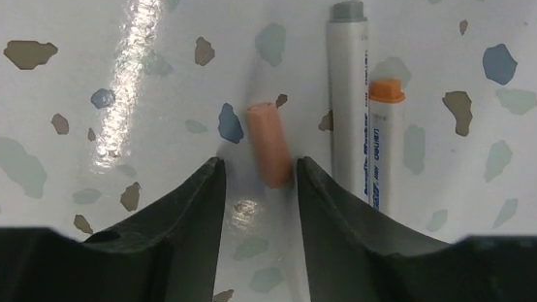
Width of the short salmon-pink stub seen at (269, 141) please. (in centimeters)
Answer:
1.4 cm
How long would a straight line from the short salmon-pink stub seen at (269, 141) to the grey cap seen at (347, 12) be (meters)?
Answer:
0.055 m
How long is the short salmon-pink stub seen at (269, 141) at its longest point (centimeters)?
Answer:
3.6 cm
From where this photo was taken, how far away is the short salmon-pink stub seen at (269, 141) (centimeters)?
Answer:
14.5 cm
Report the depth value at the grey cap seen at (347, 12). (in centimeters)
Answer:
13.7 cm
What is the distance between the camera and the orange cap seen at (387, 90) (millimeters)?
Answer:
140 mm
